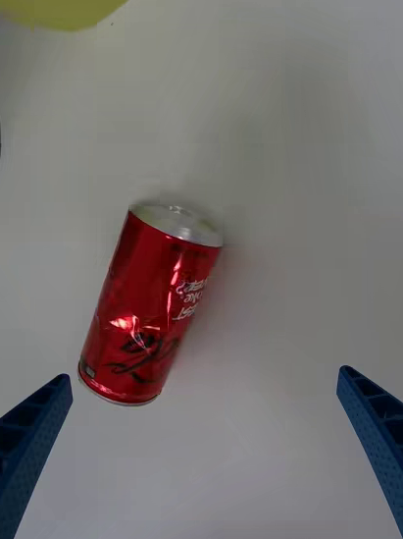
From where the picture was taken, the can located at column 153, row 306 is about 19.0 centimeters away.
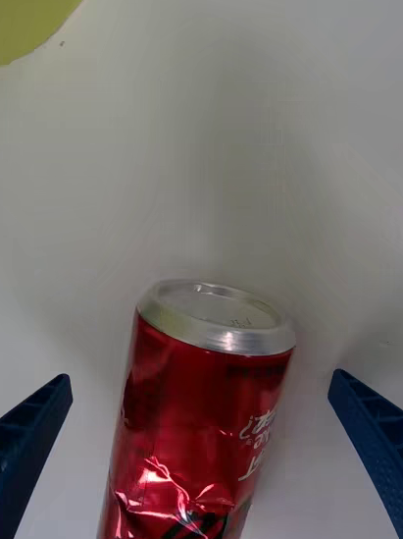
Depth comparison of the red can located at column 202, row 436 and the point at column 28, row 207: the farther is the point at column 28, row 207.
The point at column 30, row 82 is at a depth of 17.6 centimeters.
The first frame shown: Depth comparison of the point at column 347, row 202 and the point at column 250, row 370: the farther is the point at column 250, row 370.
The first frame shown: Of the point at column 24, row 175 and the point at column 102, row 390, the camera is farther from the point at column 24, row 175.
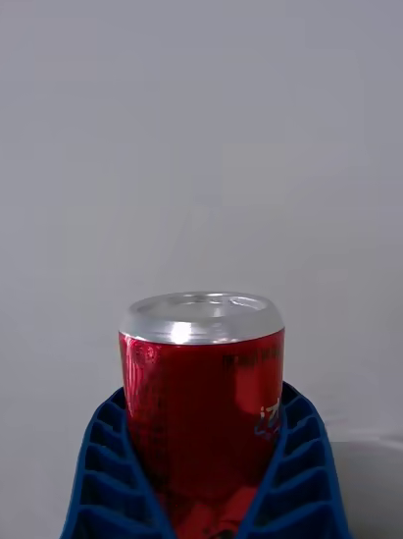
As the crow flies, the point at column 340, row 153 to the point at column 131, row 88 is 14.9 centimeters.
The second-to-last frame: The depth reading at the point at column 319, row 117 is 13.1 centimeters.
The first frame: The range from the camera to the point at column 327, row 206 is 19.2 centimeters.
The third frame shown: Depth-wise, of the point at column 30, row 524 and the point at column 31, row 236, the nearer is the point at column 31, row 236.
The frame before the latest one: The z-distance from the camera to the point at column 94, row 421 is 18.7 centimeters.
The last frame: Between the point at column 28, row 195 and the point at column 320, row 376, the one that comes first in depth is the point at column 320, row 376.
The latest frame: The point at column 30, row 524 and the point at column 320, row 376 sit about 40.2 centimeters from each other.
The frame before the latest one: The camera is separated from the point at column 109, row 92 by 16.1 centimeters.
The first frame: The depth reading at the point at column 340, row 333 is 19.7 centimeters.
